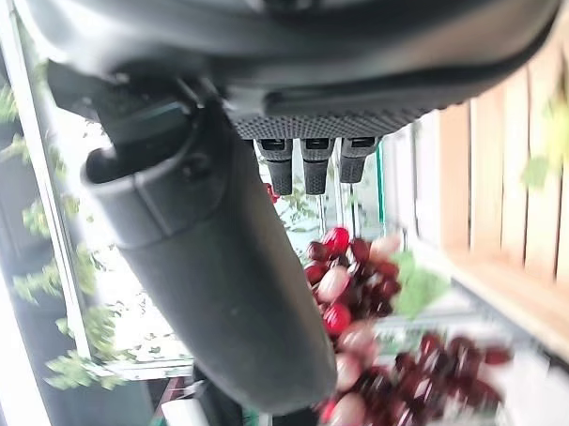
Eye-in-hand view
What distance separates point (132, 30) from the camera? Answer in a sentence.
The camera is 4.5 cm from point (132, 30).
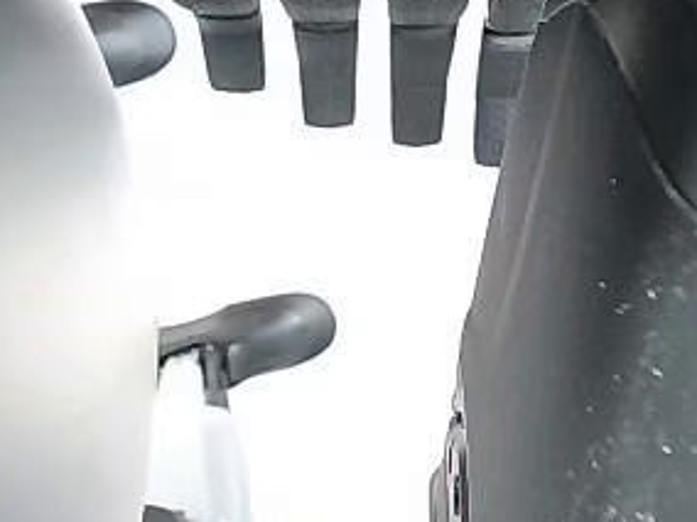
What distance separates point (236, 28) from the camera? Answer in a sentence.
The camera is 15.1 cm from point (236, 28).
